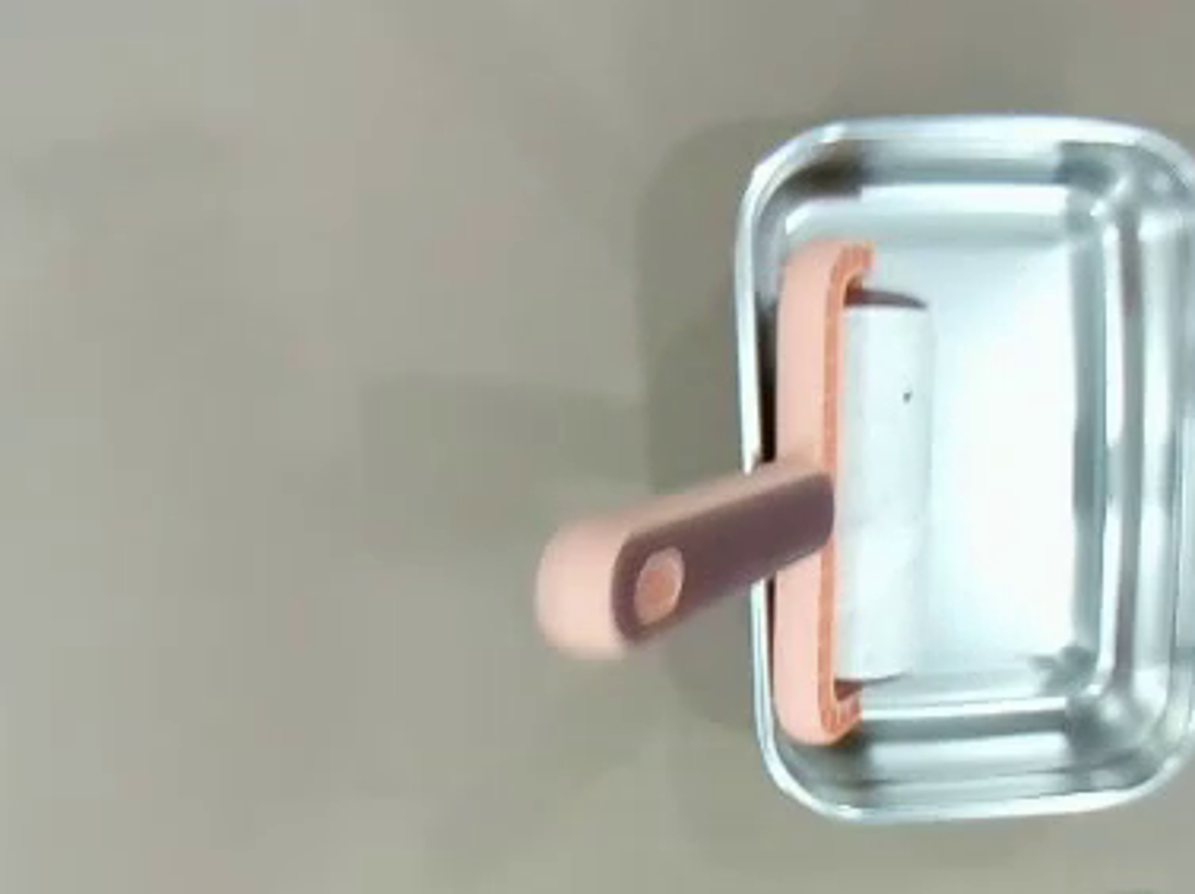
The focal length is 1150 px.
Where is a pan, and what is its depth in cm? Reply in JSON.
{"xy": [1142, 597], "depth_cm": 34.0}
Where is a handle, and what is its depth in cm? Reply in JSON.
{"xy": [683, 556], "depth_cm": 20.5}
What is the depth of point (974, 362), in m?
0.337
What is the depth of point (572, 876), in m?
0.372
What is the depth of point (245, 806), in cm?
36.1
